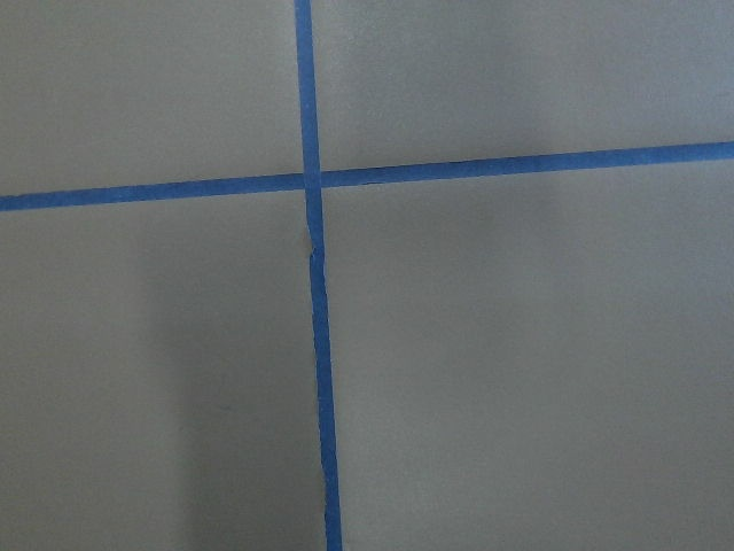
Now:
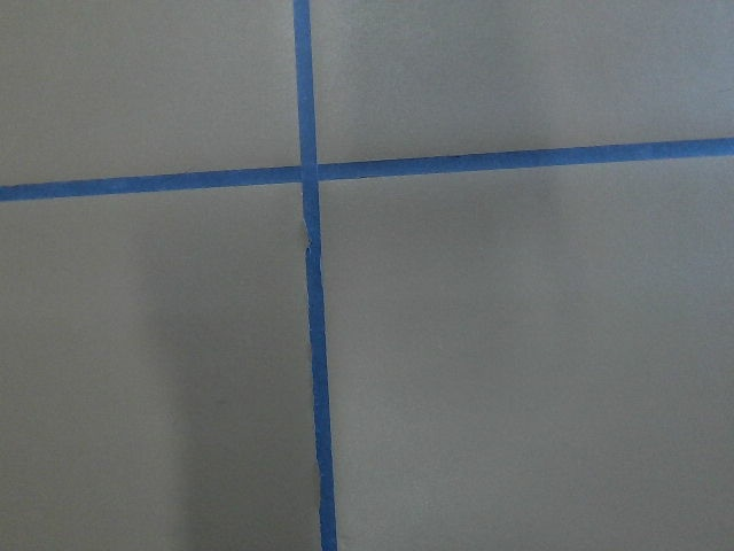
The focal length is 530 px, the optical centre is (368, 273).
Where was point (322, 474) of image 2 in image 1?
[327, 479]
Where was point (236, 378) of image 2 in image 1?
[241, 384]
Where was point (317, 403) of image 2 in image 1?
[321, 408]
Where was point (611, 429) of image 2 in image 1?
[614, 433]
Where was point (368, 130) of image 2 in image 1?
[370, 137]
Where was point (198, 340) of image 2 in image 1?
[204, 347]
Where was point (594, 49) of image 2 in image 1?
[594, 55]
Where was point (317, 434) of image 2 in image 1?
[321, 439]
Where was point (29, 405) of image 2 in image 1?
[36, 413]
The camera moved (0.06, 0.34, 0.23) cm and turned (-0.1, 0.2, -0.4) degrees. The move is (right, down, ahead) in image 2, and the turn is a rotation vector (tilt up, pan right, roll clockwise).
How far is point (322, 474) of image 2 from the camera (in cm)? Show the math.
In image 1: (327, 479)
Lens distortion: small
Without the rotation = (327, 479) rotated by (0.1, -0.2, 0.4) degrees = (324, 478)
Shift in y = 478 − 474 = 4 px, too small to triangulate
Estimated depth ≈ 32.7 cm
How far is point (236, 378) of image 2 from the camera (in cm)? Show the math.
In image 1: (241, 384)
Lens distortion: small
Without the rotation = (241, 384) rotated by (0.1, -0.2, 0.4) degrees = (238, 382)
Shift in y = 382 − 378 = 4 px, too small to triangulate
Estimated depth ≈ 33.0 cm
